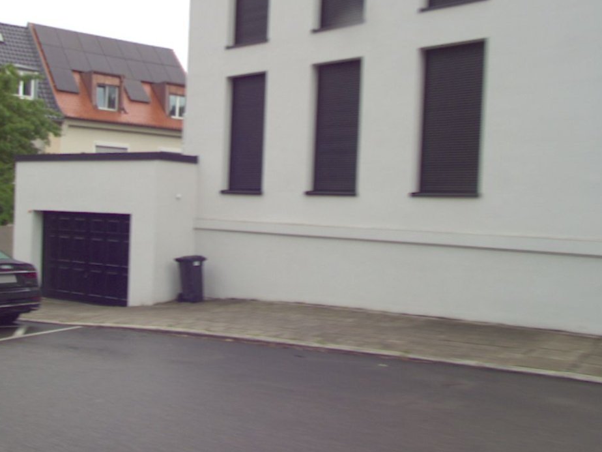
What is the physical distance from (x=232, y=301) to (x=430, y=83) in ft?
17.8

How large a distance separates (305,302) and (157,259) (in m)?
3.13

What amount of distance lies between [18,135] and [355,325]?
13679mm

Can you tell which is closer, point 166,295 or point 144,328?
point 144,328

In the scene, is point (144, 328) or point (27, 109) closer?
point (144, 328)

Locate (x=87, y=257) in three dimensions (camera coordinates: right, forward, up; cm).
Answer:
(-477, 1405, -69)

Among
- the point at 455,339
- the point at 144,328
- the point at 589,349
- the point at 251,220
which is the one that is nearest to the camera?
the point at 589,349

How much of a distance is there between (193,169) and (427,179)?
5034 mm

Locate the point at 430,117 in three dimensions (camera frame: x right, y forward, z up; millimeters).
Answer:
(2042, 10849, 1698)

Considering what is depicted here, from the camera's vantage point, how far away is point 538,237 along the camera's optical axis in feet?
32.0

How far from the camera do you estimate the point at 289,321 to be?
10157 mm

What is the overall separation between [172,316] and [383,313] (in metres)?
3.52

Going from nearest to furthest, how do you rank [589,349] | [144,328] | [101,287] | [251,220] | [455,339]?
[589,349]
[455,339]
[144,328]
[251,220]
[101,287]

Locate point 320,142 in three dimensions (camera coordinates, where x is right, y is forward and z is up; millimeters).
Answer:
(335, 12165, 1491)

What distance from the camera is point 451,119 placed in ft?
35.0

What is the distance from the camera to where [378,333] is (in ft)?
30.3

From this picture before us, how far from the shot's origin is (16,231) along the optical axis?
14.6m

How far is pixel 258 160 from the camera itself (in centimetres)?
1299

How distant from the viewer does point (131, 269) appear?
13079mm

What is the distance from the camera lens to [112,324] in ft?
33.9

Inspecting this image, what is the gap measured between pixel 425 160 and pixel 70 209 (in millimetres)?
7669

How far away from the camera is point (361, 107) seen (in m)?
11.7

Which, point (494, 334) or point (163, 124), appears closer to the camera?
point (494, 334)
